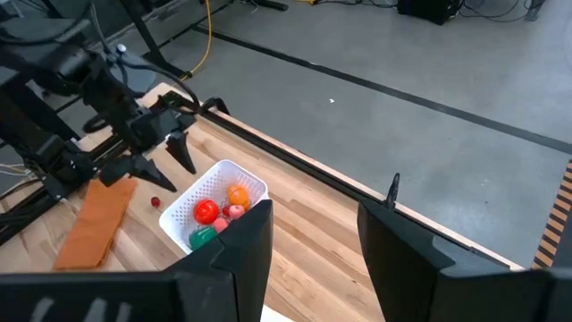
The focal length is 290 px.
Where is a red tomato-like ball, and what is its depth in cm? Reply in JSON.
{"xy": [206, 211], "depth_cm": 61.4}
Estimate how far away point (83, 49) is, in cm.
43.8
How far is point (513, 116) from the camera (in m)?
1.83
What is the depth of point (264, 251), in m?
0.09
